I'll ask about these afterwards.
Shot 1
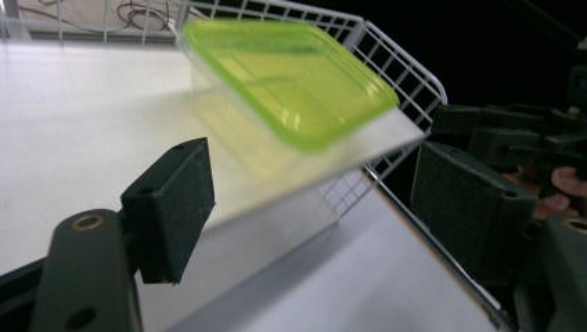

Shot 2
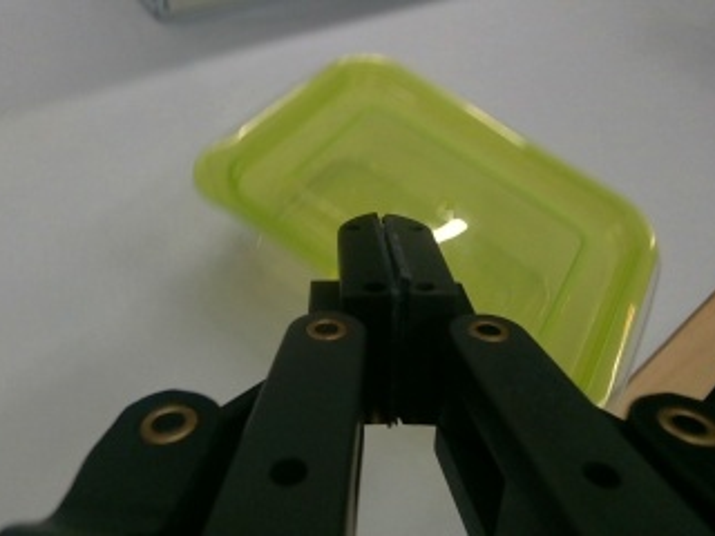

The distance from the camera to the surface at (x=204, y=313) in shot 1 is 12.3 inches.
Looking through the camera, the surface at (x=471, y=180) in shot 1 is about 3.2 inches away.
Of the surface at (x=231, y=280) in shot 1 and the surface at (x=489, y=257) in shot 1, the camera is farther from the surface at (x=231, y=280) in shot 1.
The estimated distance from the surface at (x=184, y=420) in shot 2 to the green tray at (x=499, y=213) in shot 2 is 8.2 inches.
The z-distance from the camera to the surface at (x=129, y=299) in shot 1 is 1.9 inches.
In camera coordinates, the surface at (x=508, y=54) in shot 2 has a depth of 13.5 inches.
